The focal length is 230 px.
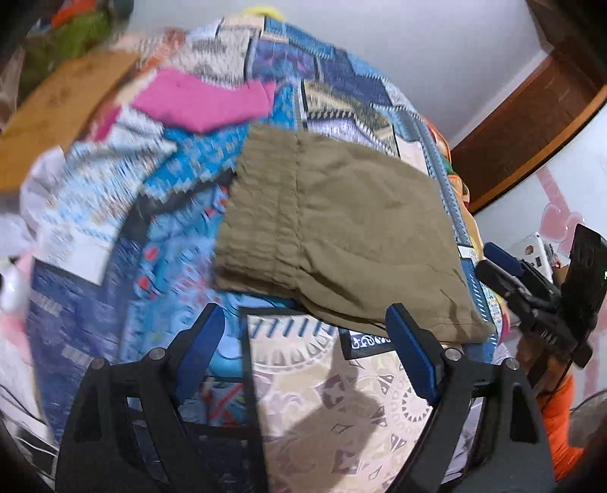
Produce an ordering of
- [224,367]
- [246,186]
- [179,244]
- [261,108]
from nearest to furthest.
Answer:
[224,367] → [246,186] → [179,244] → [261,108]

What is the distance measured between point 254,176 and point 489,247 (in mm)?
263

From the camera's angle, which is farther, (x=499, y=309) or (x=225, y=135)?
(x=499, y=309)

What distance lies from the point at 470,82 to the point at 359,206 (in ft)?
7.33

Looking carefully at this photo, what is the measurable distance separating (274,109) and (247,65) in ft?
0.93

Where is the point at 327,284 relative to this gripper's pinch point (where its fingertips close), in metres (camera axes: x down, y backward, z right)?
(-0.007, -0.022, 0.016)

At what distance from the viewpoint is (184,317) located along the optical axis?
0.14 metres

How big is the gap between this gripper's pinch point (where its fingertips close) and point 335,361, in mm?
46

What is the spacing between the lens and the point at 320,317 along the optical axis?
0.493 ft

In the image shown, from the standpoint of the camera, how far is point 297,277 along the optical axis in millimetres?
148

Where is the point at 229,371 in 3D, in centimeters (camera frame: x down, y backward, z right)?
(7.4, -11.7, -4.4)

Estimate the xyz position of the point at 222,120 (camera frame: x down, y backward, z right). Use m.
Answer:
(-0.191, -0.311, -0.127)

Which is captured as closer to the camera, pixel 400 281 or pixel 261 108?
pixel 400 281

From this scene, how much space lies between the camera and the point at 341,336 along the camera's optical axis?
0.15 metres

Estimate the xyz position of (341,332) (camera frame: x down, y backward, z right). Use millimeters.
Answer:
(60, -148, 25)

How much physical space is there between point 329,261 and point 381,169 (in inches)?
6.37

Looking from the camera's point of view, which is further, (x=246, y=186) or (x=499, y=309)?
(x=499, y=309)

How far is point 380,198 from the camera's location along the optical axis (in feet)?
0.74

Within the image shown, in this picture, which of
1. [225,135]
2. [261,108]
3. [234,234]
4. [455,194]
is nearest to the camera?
[234,234]

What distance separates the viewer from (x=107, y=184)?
187 mm

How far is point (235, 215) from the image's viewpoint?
5.92 inches

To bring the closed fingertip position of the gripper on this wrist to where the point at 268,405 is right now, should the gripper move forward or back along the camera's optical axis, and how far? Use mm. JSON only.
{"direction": "back", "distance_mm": 22}

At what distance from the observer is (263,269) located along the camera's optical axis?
0.467 feet

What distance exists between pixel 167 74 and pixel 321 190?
0.43 m

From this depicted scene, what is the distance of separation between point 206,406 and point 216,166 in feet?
0.74

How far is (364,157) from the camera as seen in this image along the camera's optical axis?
256 millimetres

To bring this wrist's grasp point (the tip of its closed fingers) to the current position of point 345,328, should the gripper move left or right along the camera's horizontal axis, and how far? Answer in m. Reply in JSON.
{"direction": "right", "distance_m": 0.029}
